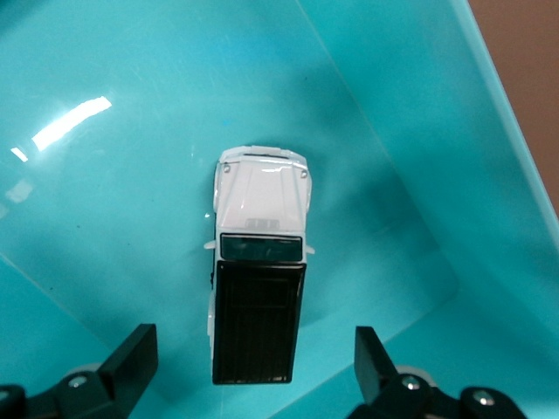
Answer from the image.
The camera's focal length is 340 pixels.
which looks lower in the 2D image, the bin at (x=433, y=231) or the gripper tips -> The gripper tips.
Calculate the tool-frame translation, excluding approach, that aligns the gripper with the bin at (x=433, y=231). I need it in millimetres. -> Right by 112 mm, up by 39 mm.
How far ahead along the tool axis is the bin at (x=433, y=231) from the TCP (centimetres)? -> 6.2 cm.
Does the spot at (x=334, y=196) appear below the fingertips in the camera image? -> No.
